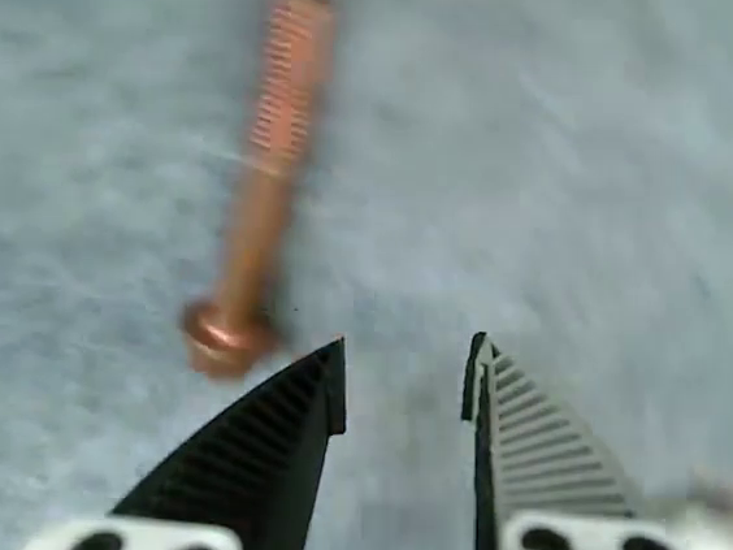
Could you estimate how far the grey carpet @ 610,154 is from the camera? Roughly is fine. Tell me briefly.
The depth is 11 cm.
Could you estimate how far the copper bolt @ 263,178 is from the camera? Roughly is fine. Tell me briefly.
The depth is 11 cm.
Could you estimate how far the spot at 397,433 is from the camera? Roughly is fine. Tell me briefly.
The depth is 15 cm.
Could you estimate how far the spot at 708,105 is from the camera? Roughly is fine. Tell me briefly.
The depth is 11 cm.
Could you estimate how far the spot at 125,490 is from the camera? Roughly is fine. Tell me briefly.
The depth is 15 cm.
